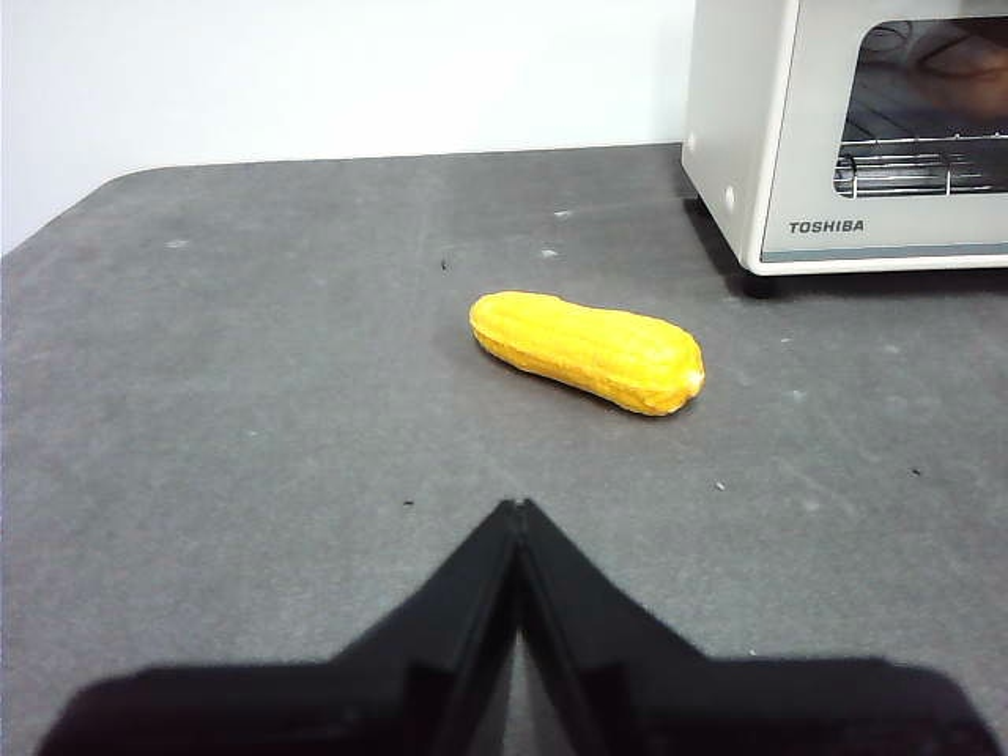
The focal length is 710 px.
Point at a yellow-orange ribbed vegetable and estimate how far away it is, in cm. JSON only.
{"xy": [638, 361], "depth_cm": 32.7}
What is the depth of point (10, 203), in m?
0.739
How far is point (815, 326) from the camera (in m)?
0.415
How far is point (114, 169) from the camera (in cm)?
73.6
